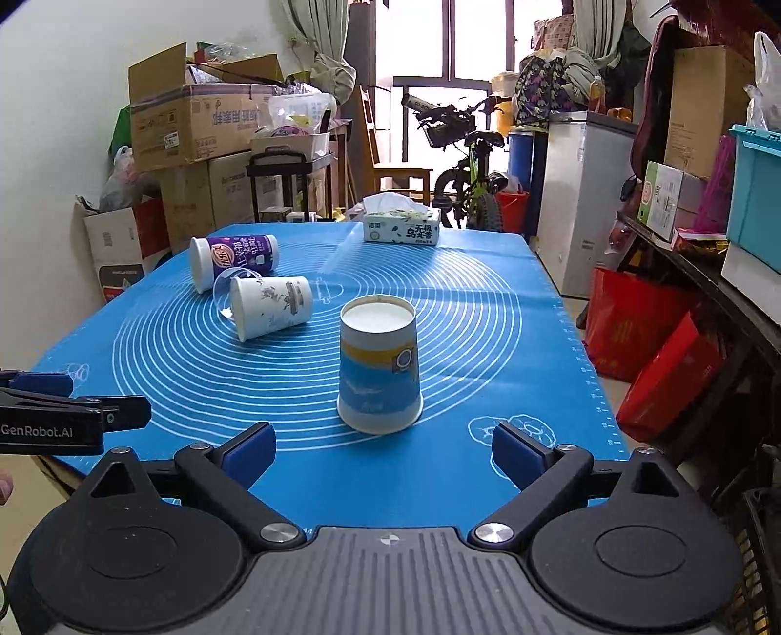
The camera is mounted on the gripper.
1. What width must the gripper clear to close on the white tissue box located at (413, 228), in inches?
2.2 inches
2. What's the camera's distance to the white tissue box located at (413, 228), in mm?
617 millimetres
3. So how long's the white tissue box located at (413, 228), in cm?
13.4 centimetres
